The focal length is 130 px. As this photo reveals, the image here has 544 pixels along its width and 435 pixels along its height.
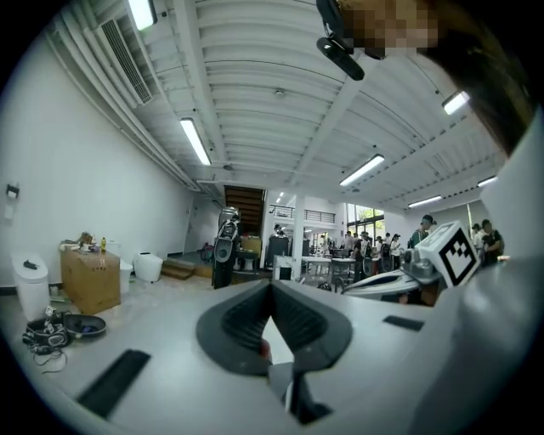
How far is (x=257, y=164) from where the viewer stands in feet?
8.643

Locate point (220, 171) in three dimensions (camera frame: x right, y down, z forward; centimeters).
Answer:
(-131.1, -126.0, 324.7)

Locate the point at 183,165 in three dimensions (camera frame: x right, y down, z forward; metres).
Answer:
(-2.333, -1.426, 2.968)

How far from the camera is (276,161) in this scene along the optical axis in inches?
105.02

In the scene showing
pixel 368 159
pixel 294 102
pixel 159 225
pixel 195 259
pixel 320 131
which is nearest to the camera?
pixel 294 102

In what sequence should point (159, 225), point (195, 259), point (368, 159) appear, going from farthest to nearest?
1. point (195, 259)
2. point (159, 225)
3. point (368, 159)

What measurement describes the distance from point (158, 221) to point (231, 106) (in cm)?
291.0

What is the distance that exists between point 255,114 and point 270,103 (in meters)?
0.294

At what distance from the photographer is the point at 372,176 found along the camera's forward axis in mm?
2551

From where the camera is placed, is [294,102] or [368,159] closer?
[294,102]

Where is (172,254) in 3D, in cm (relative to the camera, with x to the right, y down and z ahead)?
(-284.8, 109.7, 317.0)

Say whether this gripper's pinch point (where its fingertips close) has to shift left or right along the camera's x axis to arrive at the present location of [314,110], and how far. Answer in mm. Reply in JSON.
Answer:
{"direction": "right", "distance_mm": 614}

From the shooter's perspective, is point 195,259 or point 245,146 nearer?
point 245,146

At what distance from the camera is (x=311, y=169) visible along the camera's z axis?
2806 mm

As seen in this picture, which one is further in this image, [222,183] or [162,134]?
[222,183]

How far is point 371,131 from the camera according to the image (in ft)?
4.713

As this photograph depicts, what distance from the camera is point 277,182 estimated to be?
3.470 metres

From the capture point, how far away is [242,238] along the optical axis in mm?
3214

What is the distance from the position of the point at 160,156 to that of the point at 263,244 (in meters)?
3.173

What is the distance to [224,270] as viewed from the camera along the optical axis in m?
2.284

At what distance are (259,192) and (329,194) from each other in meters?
2.188

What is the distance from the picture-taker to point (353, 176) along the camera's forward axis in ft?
7.257

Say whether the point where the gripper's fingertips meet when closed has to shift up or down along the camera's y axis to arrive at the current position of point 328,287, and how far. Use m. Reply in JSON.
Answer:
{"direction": "down", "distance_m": 1.273}

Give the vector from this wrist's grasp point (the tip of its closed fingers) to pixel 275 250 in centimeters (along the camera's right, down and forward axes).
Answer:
(18.8, 86.9, 339.8)

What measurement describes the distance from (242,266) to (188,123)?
3255 mm

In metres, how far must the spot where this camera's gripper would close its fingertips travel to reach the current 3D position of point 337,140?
2.471

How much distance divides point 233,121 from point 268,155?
99.2 centimetres
